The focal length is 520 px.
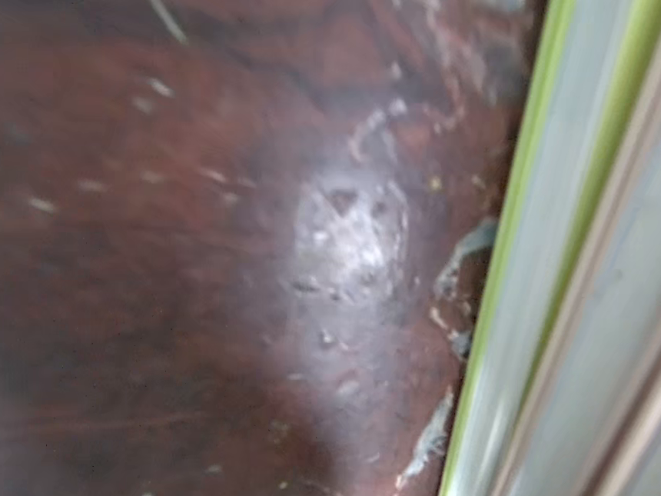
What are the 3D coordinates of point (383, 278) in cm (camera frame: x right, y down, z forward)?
(0.8, 0.5, 8.1)

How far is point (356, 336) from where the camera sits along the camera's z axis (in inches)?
3.35

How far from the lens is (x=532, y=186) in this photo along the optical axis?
0.075 m

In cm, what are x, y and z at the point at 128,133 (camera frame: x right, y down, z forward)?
(-2.3, -1.3, 6.2)

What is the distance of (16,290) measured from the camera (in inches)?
2.62

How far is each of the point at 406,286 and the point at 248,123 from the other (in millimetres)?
35

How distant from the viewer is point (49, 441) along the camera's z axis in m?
0.078

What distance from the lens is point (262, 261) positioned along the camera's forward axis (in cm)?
7.4

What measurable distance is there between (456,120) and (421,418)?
0.179 feet

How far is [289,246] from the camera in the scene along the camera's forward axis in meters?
0.074

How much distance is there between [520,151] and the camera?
7.6cm

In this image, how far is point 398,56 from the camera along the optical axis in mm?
66

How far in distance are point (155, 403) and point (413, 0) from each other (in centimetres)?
6.5

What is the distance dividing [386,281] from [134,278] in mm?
37

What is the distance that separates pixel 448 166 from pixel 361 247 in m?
0.017

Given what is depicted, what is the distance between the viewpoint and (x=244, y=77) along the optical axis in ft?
0.204

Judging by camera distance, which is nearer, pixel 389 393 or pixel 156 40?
pixel 156 40

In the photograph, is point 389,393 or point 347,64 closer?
point 347,64

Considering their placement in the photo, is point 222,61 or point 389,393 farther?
point 389,393

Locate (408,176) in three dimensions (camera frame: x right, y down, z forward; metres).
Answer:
(0.011, -0.010, 0.074)

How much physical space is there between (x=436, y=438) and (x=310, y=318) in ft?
0.137
